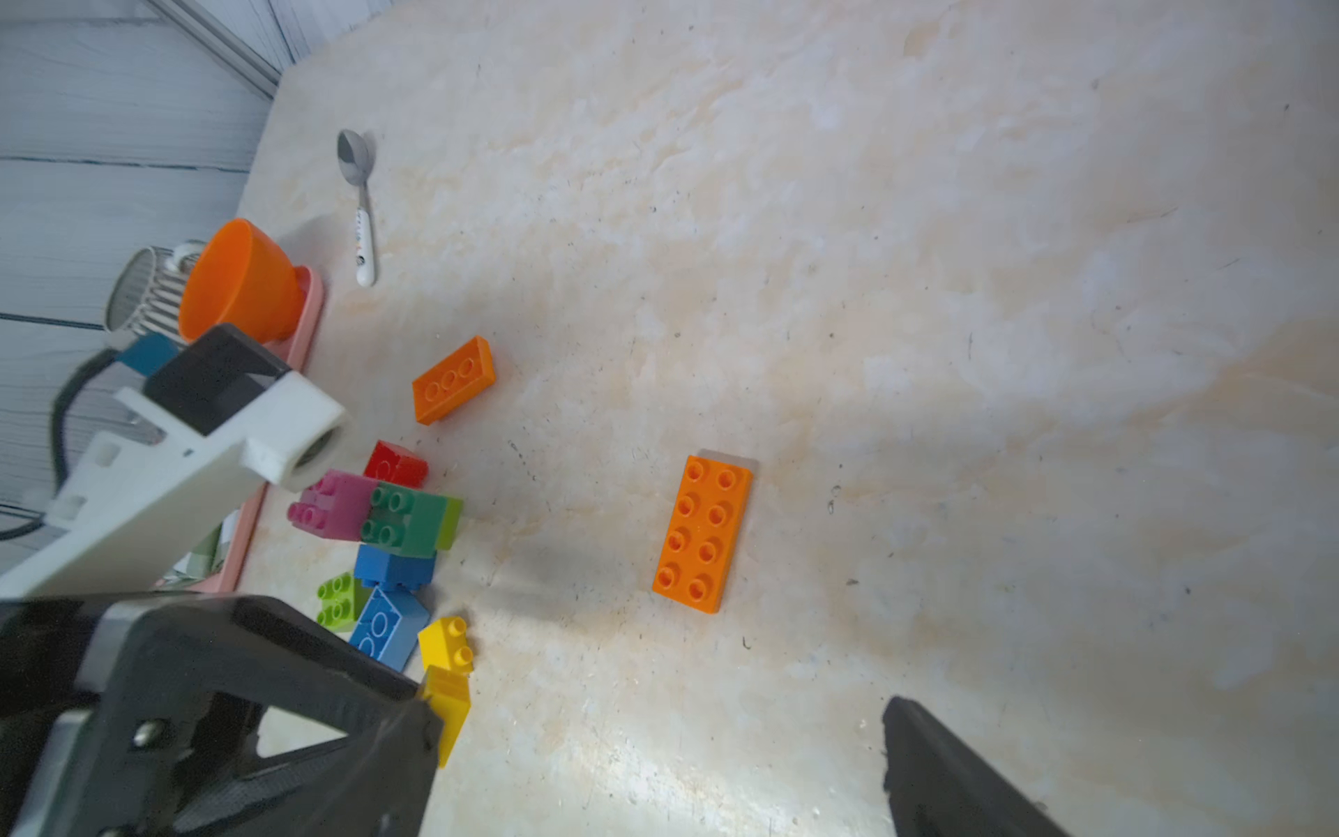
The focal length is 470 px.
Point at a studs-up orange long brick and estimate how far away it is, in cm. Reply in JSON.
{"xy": [694, 553], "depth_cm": 21.3}
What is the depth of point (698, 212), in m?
0.269
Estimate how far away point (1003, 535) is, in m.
0.175
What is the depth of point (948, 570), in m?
0.180
